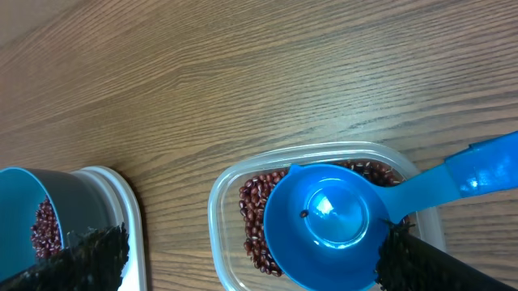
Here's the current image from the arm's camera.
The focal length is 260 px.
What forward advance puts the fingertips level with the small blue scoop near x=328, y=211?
88 millimeters
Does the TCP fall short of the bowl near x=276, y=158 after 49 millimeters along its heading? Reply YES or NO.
YES
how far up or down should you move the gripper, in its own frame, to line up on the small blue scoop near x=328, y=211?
down 57 millimeters
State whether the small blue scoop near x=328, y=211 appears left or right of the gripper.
right
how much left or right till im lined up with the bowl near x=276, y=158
right 14 millimeters
